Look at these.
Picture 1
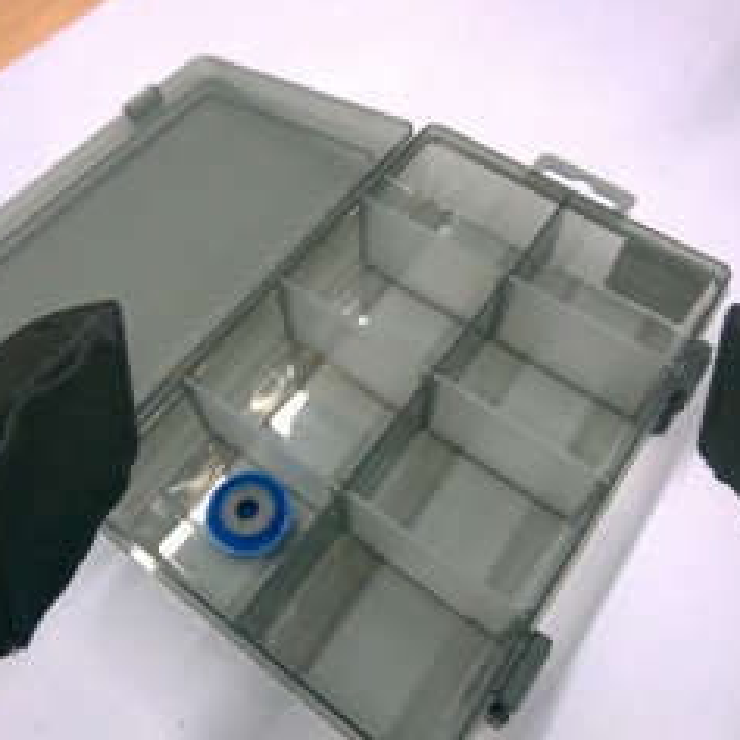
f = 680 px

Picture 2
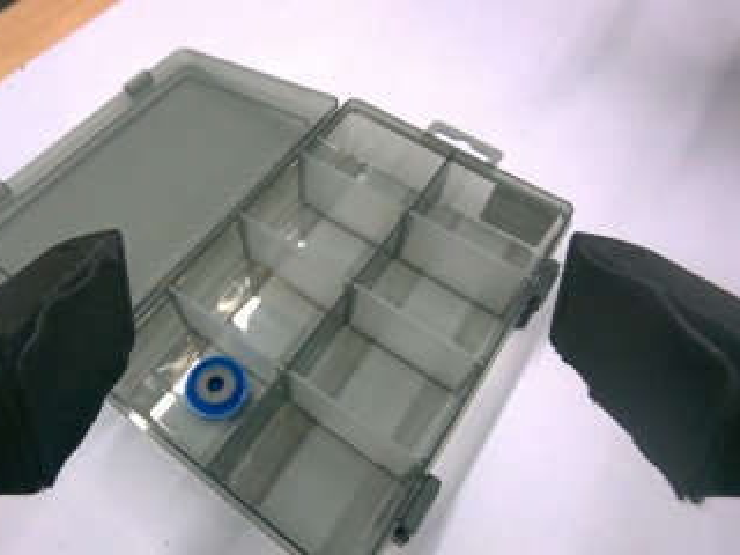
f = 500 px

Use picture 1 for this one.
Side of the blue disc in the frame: left.
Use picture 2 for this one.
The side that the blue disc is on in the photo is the left.
